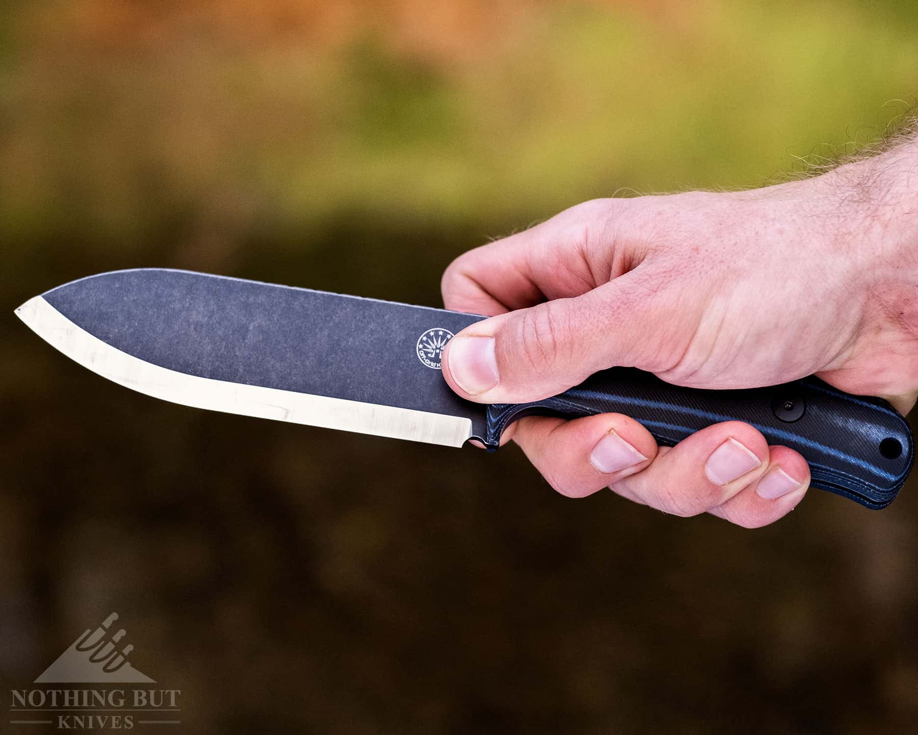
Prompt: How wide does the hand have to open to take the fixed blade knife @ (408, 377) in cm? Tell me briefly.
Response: Approximately 3.7 cm.

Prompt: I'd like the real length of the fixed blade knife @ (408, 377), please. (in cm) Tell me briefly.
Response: It comes to about 25.0 cm.

